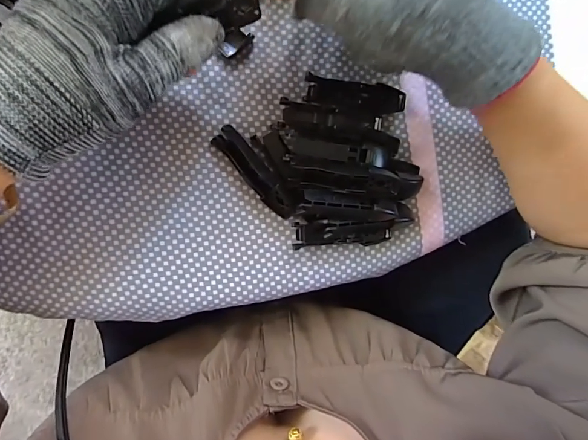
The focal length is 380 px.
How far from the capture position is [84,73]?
0.153m

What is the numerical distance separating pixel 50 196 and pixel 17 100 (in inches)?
3.77

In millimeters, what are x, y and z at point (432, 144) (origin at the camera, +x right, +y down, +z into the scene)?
(100, -54, 272)

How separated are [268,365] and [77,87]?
0.223 metres

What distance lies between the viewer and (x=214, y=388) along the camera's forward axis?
0.833ft

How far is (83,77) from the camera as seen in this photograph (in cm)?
15.3

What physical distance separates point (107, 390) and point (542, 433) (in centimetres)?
25.2

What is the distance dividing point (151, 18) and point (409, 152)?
0.182 m

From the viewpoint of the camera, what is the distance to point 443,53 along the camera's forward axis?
0.180 meters

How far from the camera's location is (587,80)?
0.322 metres

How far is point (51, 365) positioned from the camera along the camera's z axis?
101.7cm

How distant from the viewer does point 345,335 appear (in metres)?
0.302

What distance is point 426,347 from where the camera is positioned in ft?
0.935

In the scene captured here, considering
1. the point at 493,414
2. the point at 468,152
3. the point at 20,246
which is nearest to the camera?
the point at 493,414

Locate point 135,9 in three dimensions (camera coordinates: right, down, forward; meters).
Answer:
(-0.069, -0.092, 0.165)

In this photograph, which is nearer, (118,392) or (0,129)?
(0,129)

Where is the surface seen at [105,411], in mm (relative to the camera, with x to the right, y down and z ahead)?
(-114, 116, 228)

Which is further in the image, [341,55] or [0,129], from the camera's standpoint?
[341,55]

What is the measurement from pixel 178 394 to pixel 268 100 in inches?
8.15

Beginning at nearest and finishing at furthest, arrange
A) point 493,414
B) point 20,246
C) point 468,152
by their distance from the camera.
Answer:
point 493,414 → point 20,246 → point 468,152

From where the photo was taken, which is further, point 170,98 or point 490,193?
point 490,193

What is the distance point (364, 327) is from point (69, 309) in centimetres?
21.2

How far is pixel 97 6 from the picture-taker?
15.3cm
